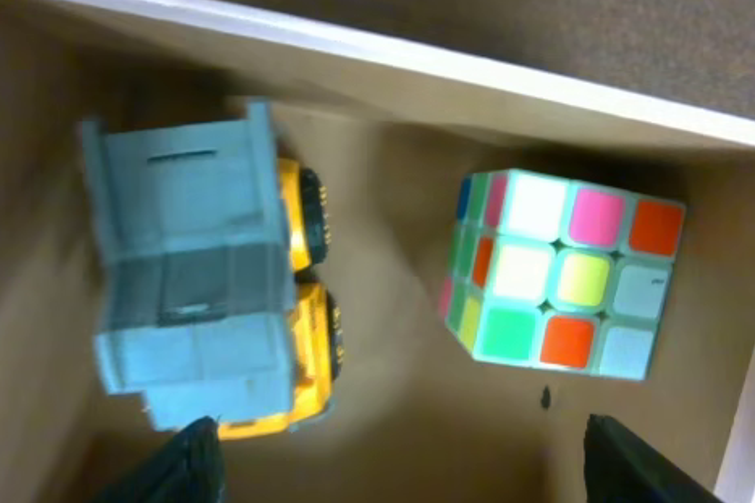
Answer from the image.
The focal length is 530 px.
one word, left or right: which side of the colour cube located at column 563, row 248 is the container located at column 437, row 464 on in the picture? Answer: left
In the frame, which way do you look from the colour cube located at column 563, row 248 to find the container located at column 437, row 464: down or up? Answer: down
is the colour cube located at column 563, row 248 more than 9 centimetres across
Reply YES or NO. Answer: NO
